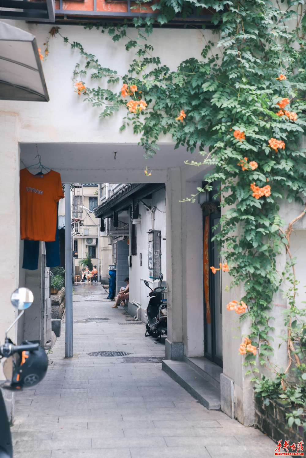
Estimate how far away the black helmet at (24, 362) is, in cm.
275.4
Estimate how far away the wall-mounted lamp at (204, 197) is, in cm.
803.9
